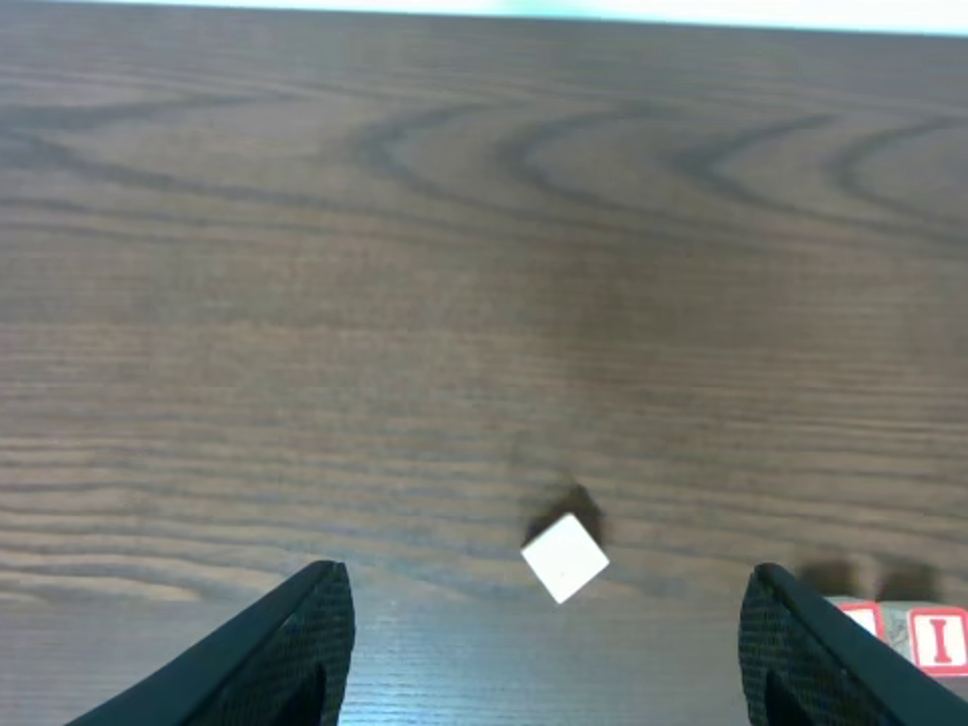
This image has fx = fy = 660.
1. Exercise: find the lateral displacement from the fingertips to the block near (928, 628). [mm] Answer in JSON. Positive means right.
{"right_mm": 185}
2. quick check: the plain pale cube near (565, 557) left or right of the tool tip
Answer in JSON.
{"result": "right"}
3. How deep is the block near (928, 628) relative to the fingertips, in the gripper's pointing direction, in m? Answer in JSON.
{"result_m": 0.152}
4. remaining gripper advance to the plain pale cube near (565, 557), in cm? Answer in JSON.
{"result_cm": 16.6}
